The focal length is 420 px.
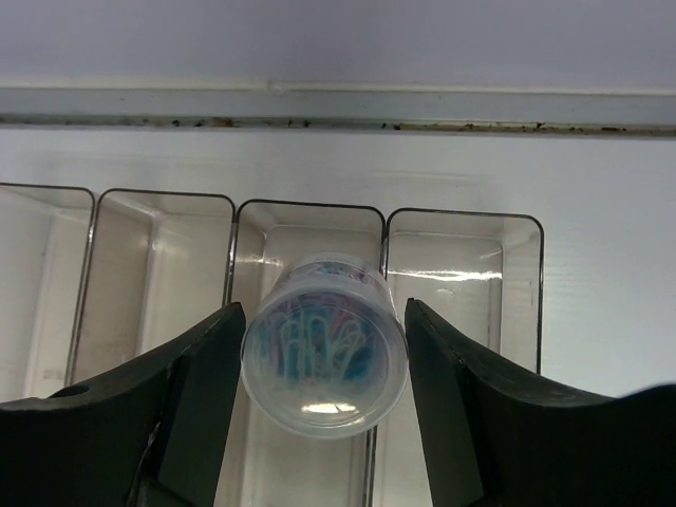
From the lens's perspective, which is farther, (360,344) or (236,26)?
(236,26)

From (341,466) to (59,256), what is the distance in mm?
238

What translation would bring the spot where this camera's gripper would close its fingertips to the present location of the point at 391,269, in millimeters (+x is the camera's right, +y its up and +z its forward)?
(37, 11, 114)

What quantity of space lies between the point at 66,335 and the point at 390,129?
0.861 feet

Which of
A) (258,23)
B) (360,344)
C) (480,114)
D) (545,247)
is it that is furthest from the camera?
(480,114)

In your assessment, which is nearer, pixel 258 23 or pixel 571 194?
pixel 258 23

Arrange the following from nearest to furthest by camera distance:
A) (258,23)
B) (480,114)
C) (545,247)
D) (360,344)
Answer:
(360,344) → (258,23) → (545,247) → (480,114)

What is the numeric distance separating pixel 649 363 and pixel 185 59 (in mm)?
361

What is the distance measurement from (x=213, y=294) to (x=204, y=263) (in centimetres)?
2.2

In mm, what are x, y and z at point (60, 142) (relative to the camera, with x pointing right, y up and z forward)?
(-206, 84, 305)

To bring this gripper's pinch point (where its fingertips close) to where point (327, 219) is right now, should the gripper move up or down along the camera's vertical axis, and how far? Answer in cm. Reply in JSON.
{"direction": "up", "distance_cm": 4.1}

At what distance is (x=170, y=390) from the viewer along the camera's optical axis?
0.074 meters

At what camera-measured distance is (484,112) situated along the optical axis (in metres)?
0.291

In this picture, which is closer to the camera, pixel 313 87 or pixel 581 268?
pixel 581 268

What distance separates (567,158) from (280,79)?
0.678ft

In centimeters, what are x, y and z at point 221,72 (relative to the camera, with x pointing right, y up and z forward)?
(-8.6, 13.3, 30.0)

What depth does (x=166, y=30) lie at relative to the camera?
258mm

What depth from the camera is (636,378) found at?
0.822 feet

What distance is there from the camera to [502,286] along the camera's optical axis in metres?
0.255

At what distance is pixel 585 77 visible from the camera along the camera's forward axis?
27.3 centimetres

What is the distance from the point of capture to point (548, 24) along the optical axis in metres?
0.229

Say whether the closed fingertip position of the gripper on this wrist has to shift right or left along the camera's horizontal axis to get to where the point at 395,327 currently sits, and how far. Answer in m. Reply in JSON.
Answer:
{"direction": "right", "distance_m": 0.023}

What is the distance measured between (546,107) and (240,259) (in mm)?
233

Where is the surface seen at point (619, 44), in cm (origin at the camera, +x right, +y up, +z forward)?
(16.3, 12.3, 24.0)

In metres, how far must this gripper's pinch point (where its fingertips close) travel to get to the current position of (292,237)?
0.128

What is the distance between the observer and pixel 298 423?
0.431 feet

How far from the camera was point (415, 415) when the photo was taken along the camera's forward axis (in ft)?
0.140
